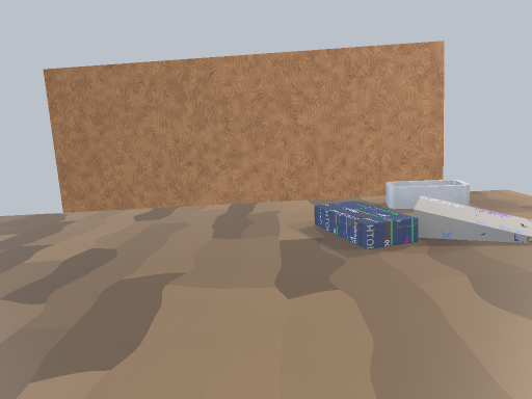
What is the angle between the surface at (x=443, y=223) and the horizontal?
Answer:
90 degrees.
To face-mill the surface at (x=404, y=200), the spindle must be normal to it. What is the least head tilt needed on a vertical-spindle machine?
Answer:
90 degrees.
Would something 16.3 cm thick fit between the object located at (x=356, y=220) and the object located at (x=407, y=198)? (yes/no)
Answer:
No.
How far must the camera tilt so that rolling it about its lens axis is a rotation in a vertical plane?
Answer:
9 degrees.
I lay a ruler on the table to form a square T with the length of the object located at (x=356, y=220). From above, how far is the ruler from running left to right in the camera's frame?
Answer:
16 degrees.
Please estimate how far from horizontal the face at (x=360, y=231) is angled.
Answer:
90 degrees.
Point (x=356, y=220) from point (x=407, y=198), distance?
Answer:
18.4 cm.
